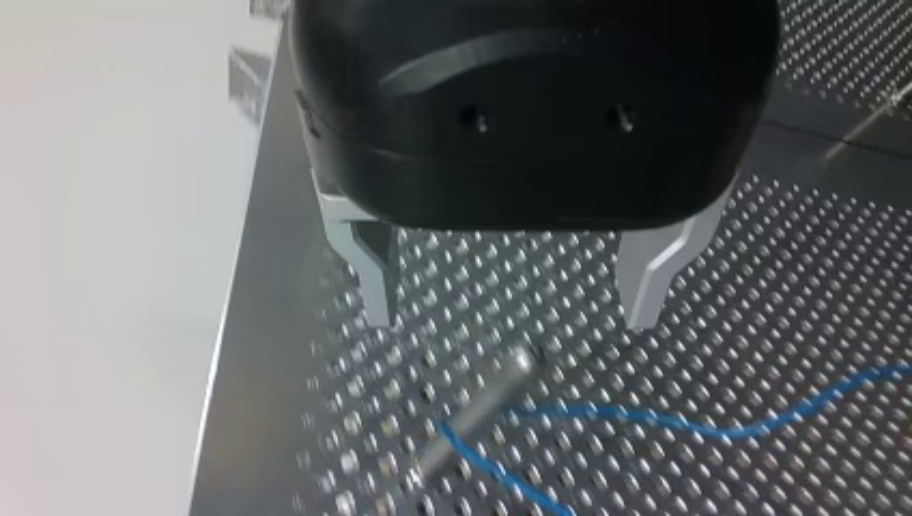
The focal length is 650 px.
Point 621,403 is zero centimetres above the table.
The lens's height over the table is thirty-four centimetres.
